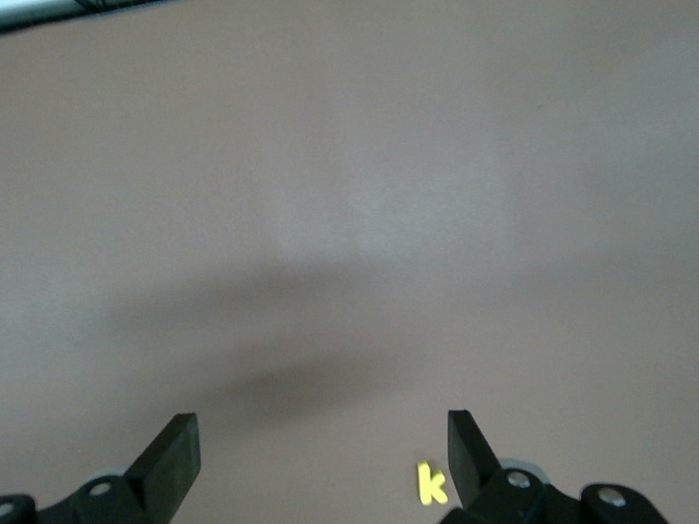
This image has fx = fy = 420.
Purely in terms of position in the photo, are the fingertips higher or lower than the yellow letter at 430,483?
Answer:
higher
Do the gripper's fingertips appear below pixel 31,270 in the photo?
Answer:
yes
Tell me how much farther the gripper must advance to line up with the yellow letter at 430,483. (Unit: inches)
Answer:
6.2 in
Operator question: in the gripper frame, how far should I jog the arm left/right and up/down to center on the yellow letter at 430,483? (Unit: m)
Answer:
right 0.075 m and down 0.135 m
